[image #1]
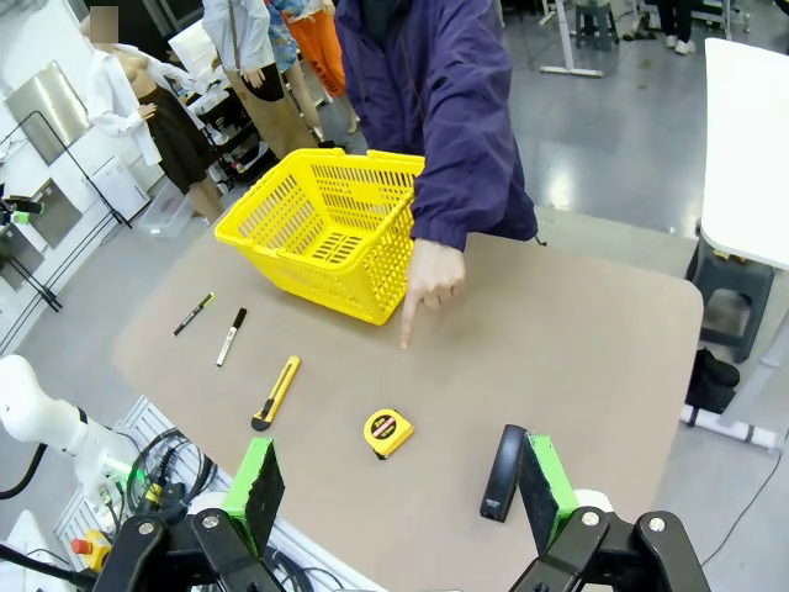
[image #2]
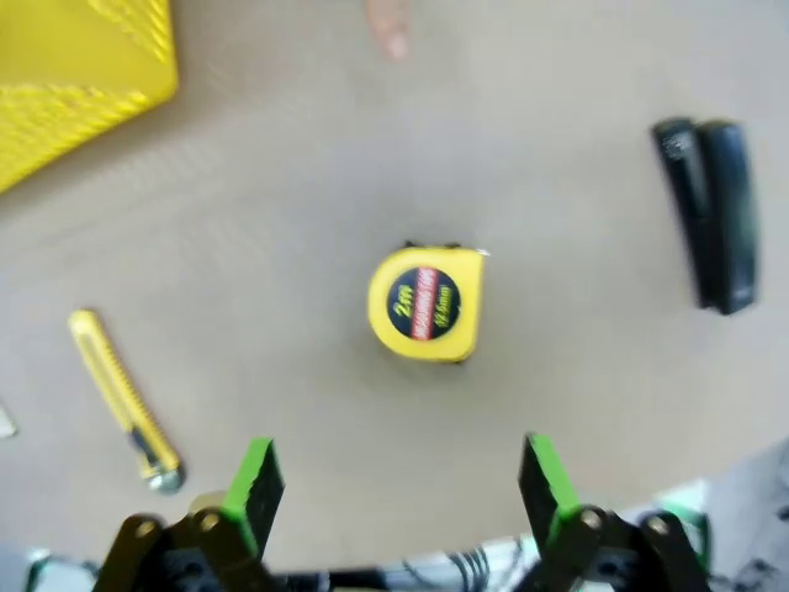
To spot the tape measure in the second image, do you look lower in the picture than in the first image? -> no
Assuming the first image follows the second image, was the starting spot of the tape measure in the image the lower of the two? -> no
